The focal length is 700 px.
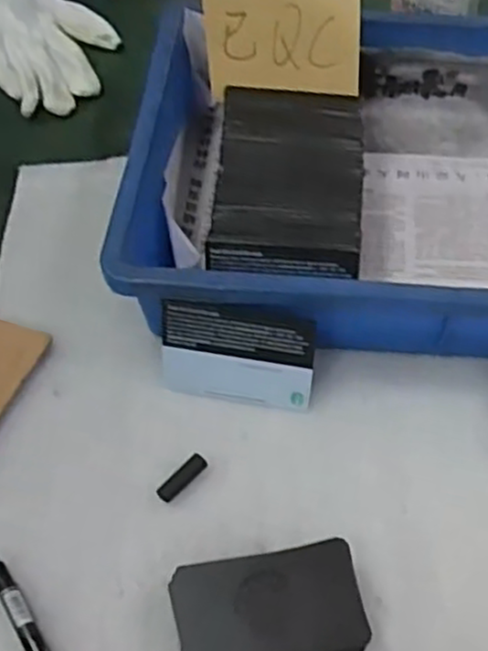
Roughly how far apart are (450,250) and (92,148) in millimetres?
267

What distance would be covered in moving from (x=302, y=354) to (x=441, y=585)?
0.475 ft

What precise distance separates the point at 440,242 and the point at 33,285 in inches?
10.18

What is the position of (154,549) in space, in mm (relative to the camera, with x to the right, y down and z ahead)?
(-46, 115, 350)

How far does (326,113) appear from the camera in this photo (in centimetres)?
48.0

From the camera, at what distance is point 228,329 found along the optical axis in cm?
39.5

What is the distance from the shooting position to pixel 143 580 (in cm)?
34.2

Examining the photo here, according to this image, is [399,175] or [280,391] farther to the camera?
[399,175]

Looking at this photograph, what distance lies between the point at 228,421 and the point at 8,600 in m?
0.15

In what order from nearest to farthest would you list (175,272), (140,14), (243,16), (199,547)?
(199,547), (175,272), (243,16), (140,14)

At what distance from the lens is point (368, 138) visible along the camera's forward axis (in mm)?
536

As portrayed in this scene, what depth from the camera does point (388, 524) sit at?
35.6cm

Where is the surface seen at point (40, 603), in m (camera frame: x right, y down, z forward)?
(-0.101, 0.137, 0.335)

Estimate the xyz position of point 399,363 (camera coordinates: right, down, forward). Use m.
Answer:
(0.092, 0.024, 0.414)

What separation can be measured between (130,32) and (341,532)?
0.44 m

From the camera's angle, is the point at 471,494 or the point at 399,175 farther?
the point at 399,175

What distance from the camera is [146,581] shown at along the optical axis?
0.34 m

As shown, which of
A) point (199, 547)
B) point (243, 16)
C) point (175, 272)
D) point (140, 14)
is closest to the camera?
point (199, 547)

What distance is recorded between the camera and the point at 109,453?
1.273ft

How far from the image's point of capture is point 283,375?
399 millimetres

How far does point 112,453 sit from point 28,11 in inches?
14.58

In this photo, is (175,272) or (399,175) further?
(399,175)

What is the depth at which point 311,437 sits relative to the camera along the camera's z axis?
38.9 centimetres
